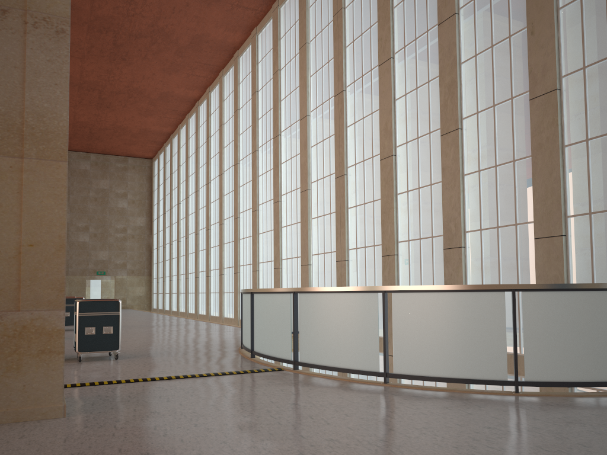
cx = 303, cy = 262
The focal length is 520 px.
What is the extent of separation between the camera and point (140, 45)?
108 ft

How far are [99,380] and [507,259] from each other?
1035 centimetres

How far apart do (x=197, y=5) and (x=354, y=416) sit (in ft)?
90.8

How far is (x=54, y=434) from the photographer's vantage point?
20.5 ft

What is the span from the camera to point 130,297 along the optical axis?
59192 mm

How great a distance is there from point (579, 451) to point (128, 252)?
58.6 metres

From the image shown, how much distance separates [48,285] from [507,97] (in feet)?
40.0

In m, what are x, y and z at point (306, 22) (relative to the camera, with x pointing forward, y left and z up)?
(24.83, -0.13, 11.35)

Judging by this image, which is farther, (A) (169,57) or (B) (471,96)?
(A) (169,57)

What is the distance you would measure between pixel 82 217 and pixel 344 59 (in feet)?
146

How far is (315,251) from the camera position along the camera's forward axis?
78.2 feet

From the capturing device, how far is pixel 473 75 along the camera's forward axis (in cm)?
1513

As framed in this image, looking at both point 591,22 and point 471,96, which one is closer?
point 591,22

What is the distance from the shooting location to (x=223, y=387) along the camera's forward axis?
367 inches

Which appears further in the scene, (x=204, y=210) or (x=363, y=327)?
(x=204, y=210)

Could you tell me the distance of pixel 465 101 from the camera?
15.4m

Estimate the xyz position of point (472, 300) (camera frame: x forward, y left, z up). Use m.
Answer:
(8.73, -2.82, -0.65)

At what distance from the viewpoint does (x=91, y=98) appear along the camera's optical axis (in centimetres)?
4201

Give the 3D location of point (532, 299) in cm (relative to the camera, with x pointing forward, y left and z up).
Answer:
(847, -370, -61)

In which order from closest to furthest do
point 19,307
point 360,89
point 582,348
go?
1. point 19,307
2. point 582,348
3. point 360,89

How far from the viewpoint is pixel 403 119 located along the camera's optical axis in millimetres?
18107

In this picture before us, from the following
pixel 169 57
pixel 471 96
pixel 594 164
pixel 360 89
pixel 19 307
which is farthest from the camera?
pixel 169 57

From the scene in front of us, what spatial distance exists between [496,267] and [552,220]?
2188mm
